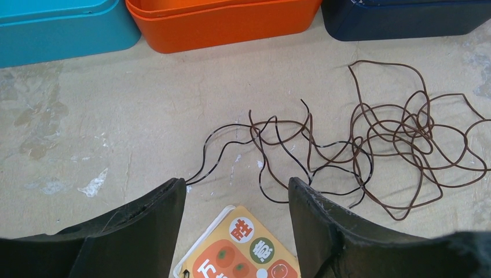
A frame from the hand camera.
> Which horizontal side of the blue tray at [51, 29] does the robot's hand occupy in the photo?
right
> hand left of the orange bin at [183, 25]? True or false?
False
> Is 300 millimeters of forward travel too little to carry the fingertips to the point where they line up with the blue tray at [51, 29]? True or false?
False
